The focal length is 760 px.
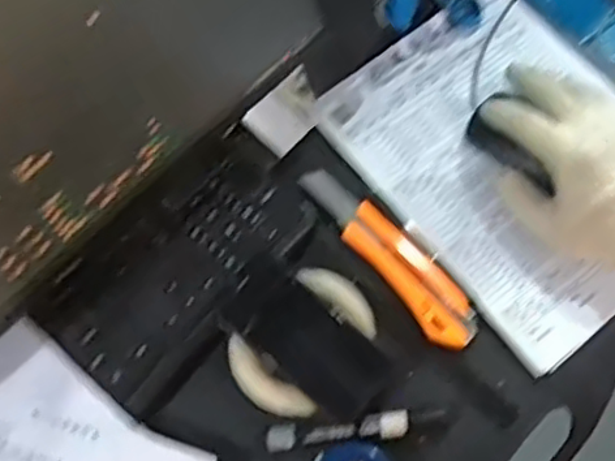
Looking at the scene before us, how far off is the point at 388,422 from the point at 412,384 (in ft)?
0.113

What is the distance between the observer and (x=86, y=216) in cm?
54.3

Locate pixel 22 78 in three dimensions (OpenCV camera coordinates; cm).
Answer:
(-24.2, -13.0, 69.1)

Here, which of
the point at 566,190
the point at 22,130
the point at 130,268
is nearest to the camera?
the point at 566,190

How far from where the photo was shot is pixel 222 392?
0.583m

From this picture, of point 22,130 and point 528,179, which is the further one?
point 22,130

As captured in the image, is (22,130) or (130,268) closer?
(130,268)

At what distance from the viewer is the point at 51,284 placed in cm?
56.2

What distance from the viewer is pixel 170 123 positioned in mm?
711

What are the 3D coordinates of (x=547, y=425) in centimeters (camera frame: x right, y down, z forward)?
(18.8, 15.2, 57.4)

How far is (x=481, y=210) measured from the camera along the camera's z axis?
60.4cm

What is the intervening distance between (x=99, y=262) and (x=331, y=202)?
190 millimetres

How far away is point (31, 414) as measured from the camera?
56.5cm

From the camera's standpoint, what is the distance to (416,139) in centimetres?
63.8

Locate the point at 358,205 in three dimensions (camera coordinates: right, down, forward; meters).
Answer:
(0.042, -0.020, 0.614)

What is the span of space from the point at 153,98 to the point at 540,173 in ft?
1.153

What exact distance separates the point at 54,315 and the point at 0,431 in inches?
3.86

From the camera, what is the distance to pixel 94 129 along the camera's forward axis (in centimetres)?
70.6

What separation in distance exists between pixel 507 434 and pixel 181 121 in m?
0.395

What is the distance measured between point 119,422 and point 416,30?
0.409 metres

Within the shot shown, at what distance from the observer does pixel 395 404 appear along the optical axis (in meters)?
0.565

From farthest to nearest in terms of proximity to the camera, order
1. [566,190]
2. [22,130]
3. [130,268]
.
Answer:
[22,130] > [130,268] > [566,190]
